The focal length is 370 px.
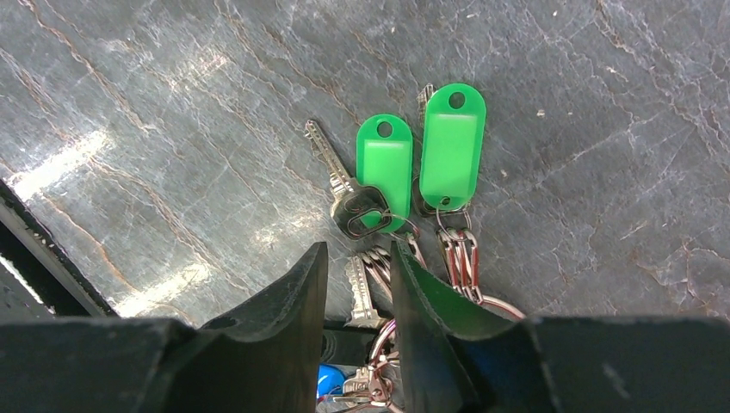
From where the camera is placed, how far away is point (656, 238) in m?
0.153

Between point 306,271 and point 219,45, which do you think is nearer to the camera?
point 306,271

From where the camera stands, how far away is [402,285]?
99 mm

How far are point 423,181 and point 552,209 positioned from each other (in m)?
0.055

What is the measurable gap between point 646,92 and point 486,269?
9.0cm

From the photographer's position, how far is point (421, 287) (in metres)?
0.096

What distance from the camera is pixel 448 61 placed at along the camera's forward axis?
0.135m

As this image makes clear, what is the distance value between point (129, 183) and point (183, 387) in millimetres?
153

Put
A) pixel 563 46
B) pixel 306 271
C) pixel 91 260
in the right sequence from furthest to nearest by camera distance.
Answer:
pixel 91 260 → pixel 563 46 → pixel 306 271

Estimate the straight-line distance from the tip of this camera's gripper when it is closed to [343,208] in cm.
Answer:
1.8

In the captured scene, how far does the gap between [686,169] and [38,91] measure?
26.0 centimetres

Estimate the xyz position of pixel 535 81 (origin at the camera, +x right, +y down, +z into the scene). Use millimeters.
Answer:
(63, -46, 135)

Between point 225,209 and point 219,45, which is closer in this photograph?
point 219,45

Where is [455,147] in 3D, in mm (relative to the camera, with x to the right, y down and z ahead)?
(35, -23, 140)

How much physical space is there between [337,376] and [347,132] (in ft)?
0.394

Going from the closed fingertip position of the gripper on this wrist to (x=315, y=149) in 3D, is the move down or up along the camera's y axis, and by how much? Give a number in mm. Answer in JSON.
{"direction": "up", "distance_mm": 41}

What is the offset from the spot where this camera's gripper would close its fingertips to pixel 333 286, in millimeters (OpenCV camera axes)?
(-12, 19, 22)

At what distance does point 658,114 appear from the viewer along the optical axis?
5.38 inches

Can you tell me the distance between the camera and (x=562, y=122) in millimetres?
140

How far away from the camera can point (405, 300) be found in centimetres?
9.7

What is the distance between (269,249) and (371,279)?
48 millimetres

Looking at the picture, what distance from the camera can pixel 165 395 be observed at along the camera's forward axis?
0.108ft

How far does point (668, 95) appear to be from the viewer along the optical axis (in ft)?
0.440

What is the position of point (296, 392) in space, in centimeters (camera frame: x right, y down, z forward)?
(-1.4, 3.8, 7.5)

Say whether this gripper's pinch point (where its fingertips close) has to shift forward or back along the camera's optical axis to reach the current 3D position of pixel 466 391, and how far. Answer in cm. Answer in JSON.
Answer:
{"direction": "back", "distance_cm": 9.7}

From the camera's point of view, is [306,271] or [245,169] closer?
[306,271]

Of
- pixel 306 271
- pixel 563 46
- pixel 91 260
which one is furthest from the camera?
pixel 91 260
